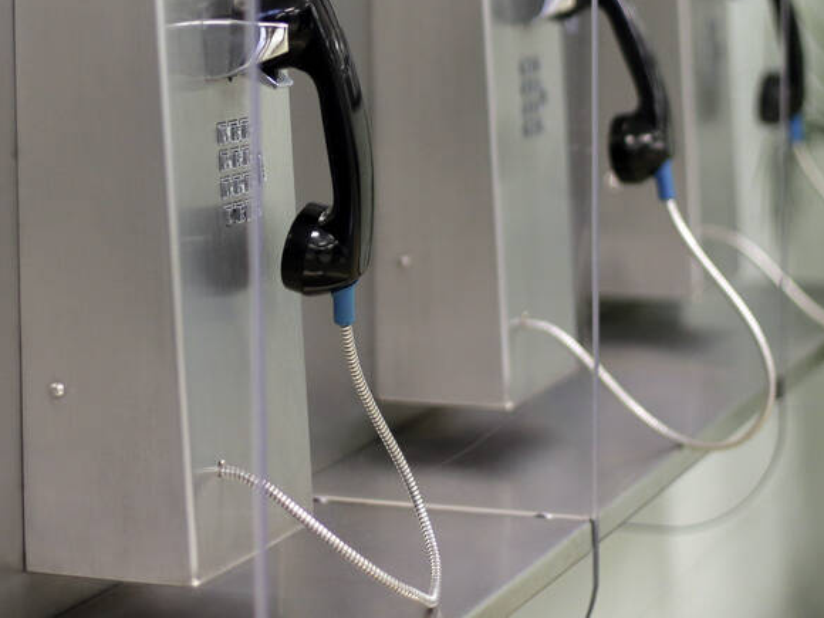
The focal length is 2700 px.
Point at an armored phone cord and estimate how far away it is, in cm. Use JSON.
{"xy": [391, 449], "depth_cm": 178.0}
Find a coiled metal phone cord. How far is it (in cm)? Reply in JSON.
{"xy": [638, 404], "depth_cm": 217.0}
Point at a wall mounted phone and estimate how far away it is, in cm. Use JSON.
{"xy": [166, 165], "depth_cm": 151.9}
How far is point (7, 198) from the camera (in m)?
1.582
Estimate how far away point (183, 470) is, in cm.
153.5
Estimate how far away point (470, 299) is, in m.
1.968
